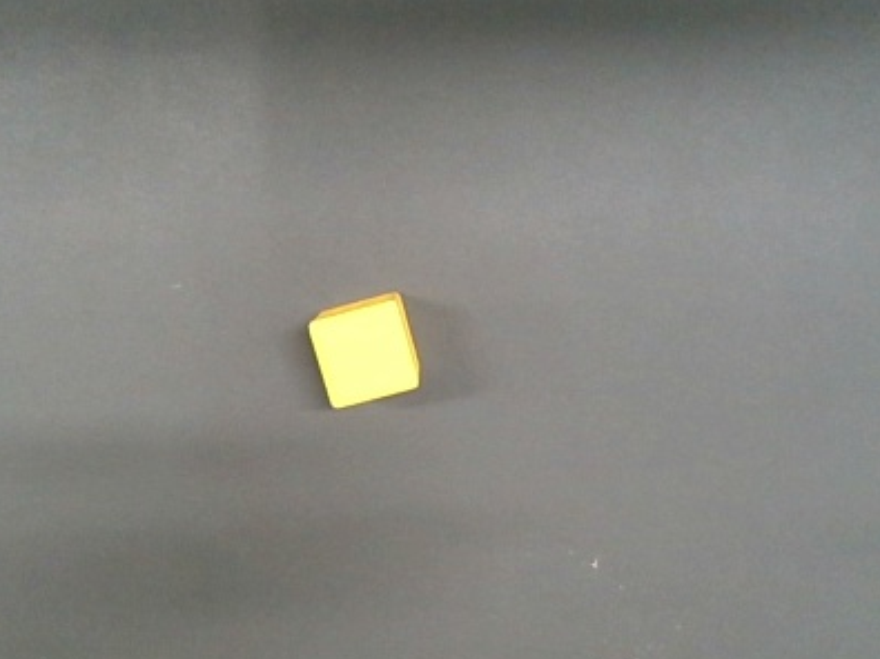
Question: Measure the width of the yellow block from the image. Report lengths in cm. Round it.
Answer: About 5 cm, judging by the image.

